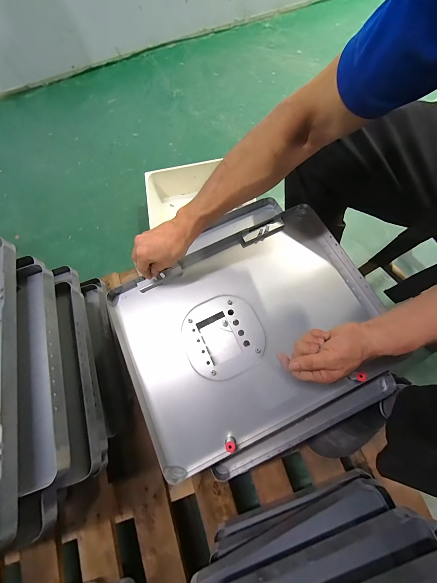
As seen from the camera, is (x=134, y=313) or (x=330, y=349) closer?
(x=330, y=349)

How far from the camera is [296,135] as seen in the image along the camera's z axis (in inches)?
11.95

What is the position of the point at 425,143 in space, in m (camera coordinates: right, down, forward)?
(0.322, -0.230, 0.379)

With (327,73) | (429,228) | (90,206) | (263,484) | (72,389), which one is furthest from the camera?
(90,206)

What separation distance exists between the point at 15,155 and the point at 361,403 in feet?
5.022

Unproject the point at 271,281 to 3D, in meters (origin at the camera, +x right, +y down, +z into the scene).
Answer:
(0.108, -0.021, 0.502)

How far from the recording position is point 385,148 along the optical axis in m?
0.384

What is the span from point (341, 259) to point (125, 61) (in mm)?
1466

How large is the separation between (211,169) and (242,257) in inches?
20.28

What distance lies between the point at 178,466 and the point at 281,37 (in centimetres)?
171.7

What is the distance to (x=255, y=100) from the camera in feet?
3.590

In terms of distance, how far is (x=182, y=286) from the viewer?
1.678 ft

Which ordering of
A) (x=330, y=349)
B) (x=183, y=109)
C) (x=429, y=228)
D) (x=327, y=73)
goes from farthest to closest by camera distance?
(x=183, y=109) → (x=429, y=228) → (x=330, y=349) → (x=327, y=73)

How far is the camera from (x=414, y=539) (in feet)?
1.186

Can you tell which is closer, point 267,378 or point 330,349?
point 330,349

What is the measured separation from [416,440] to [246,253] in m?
0.405

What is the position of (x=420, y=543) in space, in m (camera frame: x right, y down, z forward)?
(0.294, 0.364, 0.360)

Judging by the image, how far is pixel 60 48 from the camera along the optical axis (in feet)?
3.763

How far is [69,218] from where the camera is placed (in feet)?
3.179

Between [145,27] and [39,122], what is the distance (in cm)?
73.3

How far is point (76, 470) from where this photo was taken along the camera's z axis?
0.393m

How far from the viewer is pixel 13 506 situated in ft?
1.073

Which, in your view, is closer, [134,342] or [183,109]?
[134,342]
